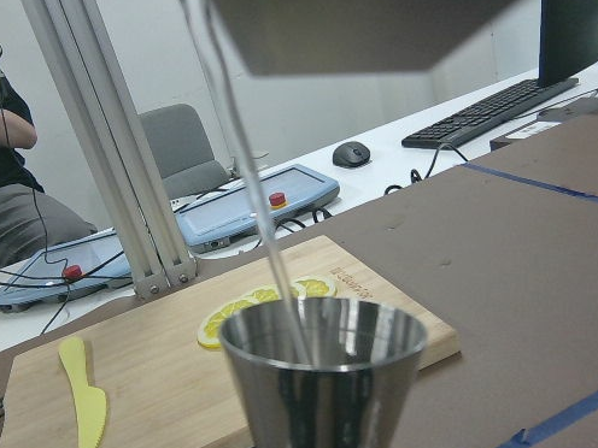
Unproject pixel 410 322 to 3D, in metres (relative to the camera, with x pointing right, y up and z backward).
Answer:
(0.030, -0.026, -0.149)

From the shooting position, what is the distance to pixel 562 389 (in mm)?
334

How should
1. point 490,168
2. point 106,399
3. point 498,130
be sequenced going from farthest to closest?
point 498,130 → point 490,168 → point 106,399

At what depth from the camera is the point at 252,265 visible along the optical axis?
568 millimetres

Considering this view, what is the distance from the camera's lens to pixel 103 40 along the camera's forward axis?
516 millimetres

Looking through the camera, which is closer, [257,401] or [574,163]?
[257,401]

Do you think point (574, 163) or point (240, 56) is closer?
point (240, 56)

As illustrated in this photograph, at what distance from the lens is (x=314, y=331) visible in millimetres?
157

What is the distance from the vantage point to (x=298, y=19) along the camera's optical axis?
95mm

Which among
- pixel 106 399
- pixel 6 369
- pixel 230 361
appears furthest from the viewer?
pixel 6 369

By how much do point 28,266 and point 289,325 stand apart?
1.044 metres

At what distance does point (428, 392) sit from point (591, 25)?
75.6cm

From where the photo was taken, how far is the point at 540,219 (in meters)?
0.541

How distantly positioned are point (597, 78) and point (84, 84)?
1.210 m

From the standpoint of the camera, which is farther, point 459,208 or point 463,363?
point 459,208

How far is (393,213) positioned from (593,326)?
0.955 ft

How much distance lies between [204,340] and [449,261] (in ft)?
0.751

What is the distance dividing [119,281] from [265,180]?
38.7 cm

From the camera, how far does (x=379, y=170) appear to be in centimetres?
112.9

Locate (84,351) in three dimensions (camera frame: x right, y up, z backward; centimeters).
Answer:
(-18.8, -11.2, -48.5)

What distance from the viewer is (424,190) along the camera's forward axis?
68.6cm

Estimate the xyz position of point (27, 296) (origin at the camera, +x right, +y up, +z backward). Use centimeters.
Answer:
(-45.7, -12.3, -92.5)

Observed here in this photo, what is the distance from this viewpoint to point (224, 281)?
0.551 meters
